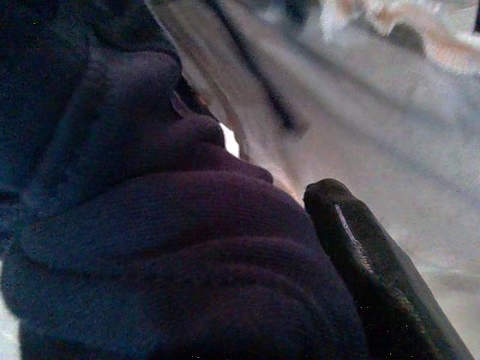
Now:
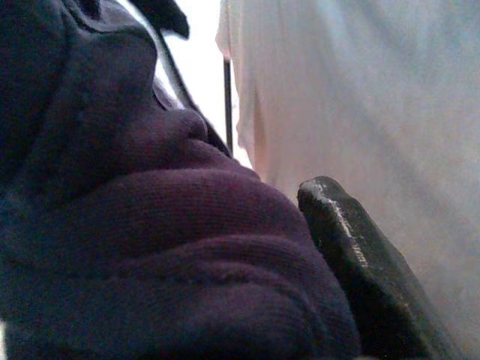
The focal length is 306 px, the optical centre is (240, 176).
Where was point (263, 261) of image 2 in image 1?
moved
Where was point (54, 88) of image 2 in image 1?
moved
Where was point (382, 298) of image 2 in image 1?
on the gripper
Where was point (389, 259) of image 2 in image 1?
on the gripper
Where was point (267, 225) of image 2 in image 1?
on the gripper
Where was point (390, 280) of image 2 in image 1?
on the gripper
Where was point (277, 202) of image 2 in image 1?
on the gripper
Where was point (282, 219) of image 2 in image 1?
on the gripper
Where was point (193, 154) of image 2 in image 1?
on the gripper
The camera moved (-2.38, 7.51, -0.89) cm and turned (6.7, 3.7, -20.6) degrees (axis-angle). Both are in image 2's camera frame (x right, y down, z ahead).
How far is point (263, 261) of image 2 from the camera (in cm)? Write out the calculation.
Match in image 1: it moved, so can't triangulate
Depth ≈ 5.7 cm
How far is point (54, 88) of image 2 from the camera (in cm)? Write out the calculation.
Match in image 1: it moved, so can't triangulate
Depth ≈ 5.7 cm
